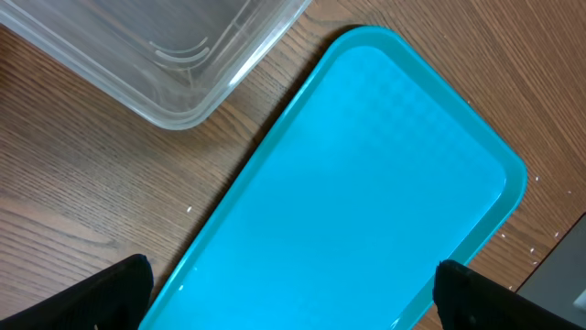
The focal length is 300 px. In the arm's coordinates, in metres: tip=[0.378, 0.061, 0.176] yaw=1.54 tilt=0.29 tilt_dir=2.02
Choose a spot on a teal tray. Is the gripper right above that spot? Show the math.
Teal tray: at (377, 189)
Where the gripper would land: (239, 139)
Offset right in the picture ≈ 0.142 m
Offset up in the picture ≈ -0.061 m
Picture right, in the arm's axes = (cos(yaw), sin(yaw)) = (cos(1.54), sin(1.54)) = (0.031, 1.000)
Picture up, in the arm's axes = (-sin(yaw), cos(yaw)) = (-1.000, 0.031)
Move = offset right × picture right + offset up × picture up = 0.142 × (0.031, 1.000) + (-0.061) × (-1.000, 0.031) = (0.065, 0.140) m
Goal = tip + move = (0.378, 0.061) + (0.065, 0.140) = (0.443, 0.201) m
Distance to move = √(0.065² + 0.140²) = 0.154 m
Lined up (within 0.02 m)? 0.154 ≥ 0.02, so no
